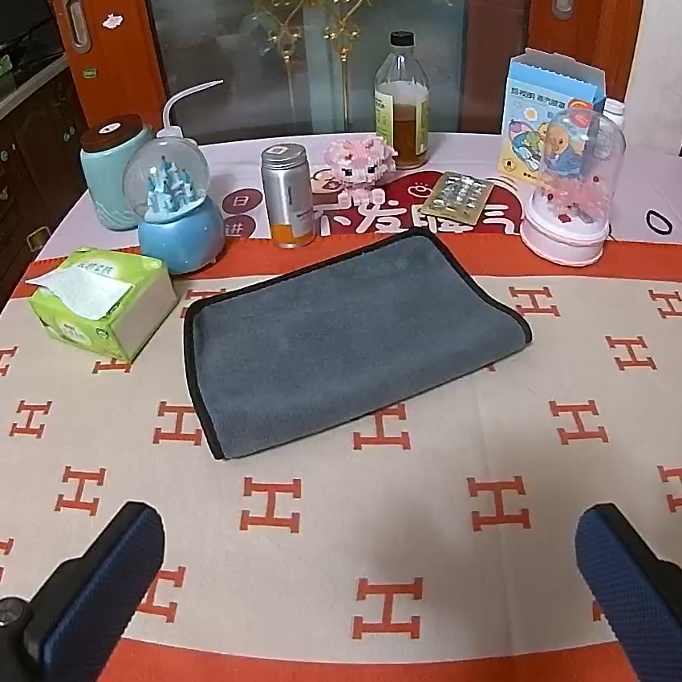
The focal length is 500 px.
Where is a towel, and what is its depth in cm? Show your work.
Location: (343, 338)
Edges: (188, 390), (485, 291)
Size in pixels = √((485 - 188)² + (390 - 291)²) = 313 px
Real size ≈ 29.6 cm
Distance = focal length · real size / size in pixels = 500 · 29.6 / 313 = 47.3 cm
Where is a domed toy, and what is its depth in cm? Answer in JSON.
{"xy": [571, 185], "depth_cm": 47.0}
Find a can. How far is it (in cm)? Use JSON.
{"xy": [286, 194], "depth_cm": 50.1}
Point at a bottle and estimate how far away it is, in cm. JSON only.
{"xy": [404, 101], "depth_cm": 57.9}
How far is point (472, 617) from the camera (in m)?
0.304
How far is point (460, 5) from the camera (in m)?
0.619
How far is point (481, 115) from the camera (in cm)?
79.0
